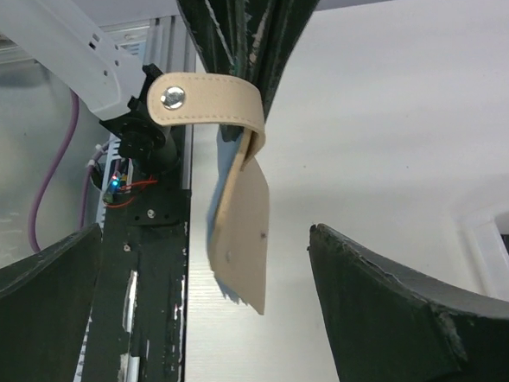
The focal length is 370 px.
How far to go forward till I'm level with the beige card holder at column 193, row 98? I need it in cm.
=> 3.9 centimeters.
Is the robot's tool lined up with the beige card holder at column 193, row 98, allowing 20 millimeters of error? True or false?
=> False.
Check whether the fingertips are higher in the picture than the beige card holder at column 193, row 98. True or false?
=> False.
